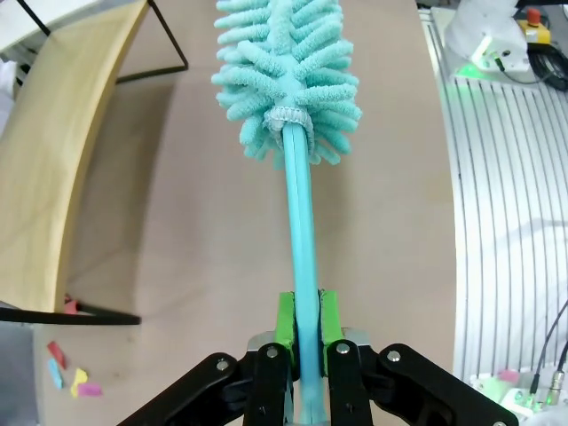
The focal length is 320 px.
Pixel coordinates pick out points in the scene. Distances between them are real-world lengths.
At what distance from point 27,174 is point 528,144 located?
0.822 meters

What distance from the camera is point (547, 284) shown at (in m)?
0.438

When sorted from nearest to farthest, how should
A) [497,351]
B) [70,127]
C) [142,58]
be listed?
[70,127]
[497,351]
[142,58]

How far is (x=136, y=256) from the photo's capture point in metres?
0.406

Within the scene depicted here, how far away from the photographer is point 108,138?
0.470 m

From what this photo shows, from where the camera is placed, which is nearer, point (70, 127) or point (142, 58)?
point (70, 127)

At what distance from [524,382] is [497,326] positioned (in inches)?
4.71

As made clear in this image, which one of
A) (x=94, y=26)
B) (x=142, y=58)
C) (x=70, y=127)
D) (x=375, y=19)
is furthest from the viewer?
(x=142, y=58)

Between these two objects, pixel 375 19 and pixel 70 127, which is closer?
pixel 70 127

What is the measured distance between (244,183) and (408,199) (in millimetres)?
210

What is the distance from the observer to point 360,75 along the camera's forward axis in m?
0.438

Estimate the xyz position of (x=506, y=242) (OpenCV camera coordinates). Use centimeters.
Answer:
(38.4, 4.3, 47.6)

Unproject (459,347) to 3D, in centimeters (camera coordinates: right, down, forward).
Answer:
(27.8, 21.0, 44.2)

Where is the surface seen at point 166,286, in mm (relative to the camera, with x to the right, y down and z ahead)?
(-157, 88, 390)

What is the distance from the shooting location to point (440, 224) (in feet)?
1.202

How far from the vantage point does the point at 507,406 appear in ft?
1.187

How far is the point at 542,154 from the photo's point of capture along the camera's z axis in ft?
1.647

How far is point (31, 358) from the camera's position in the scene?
1.253 ft

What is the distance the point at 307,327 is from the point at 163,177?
1.227 ft

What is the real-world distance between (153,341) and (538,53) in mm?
975

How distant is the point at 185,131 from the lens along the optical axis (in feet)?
1.470

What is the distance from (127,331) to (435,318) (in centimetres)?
39.3

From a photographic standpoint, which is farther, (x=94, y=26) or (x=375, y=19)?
(x=375, y=19)
